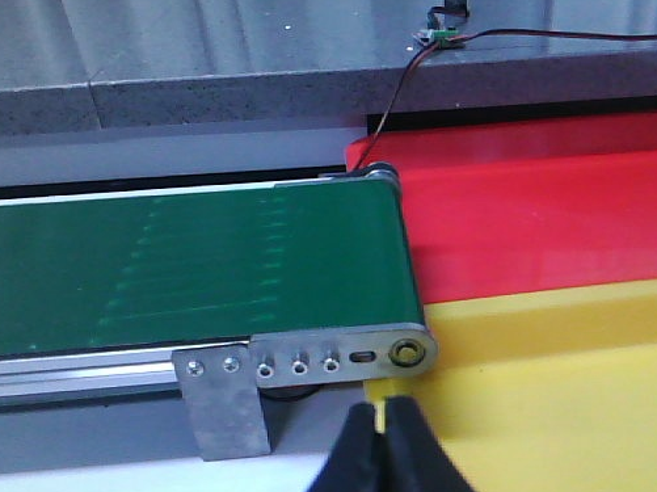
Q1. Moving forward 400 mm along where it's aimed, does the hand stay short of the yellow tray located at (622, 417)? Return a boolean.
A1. false

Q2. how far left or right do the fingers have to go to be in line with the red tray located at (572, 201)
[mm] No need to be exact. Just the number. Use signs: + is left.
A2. -149

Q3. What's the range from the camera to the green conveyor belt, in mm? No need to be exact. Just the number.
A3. 328

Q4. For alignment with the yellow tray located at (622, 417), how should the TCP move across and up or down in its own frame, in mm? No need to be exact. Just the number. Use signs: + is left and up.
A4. -116, -107

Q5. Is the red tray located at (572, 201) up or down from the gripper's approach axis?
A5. down

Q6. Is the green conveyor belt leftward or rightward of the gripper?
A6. left

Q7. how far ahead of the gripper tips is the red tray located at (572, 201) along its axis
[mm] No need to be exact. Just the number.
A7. 406

